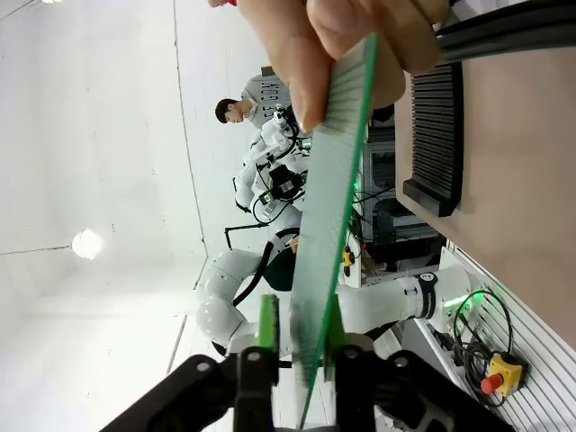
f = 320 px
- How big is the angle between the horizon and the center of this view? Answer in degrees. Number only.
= 3
